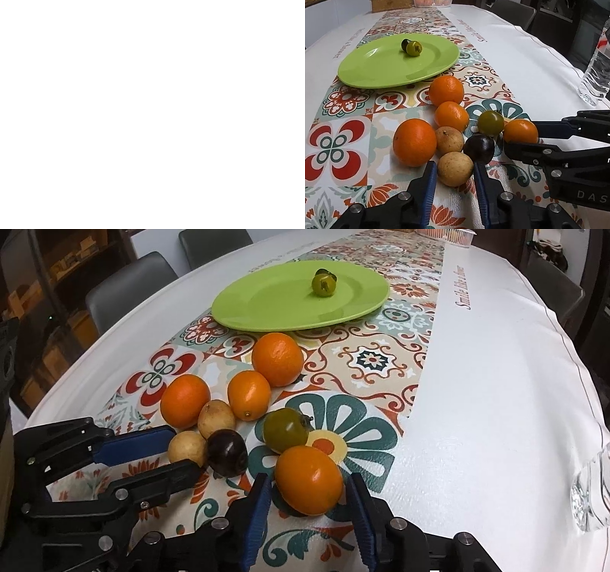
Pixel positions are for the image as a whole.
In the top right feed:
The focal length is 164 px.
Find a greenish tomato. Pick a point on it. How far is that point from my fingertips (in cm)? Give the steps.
Where the fingertips would meet: at (454, 166), depth ~ 13.1 cm
Greenish tomato: at (491, 123), depth ~ 15.8 cm
Forward = object depth - fingertip depth = 15.8 - 13.1 = 2.7 cm
Right of the fingertips ~ 3.6 cm
Down from the fingertips ~ -3.5 cm
Distance = sqrt(forward**2 + right**2 + down**2) = sqrt(2.7**2 + 3.6**2 + (-3.5)**2) = 5.7 cm
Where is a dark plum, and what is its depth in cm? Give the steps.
Pixel: (479, 149)
Opposite edges: (465, 142), (494, 154)
Span in pixels = sqrt((494 - 465)**2 + (154 - 142)**2) = 31 px
True span ~ 2.7 cm
Distance = focal length * true span / span in pixels = 164 * 2.7 / 31 = 14.3 cm
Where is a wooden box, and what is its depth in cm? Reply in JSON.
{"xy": [391, 3], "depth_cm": 73.2}
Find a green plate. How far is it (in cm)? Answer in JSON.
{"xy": [377, 71], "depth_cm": 23.9}
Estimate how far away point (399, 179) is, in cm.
13.2
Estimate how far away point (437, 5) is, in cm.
77.1
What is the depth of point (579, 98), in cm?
25.1
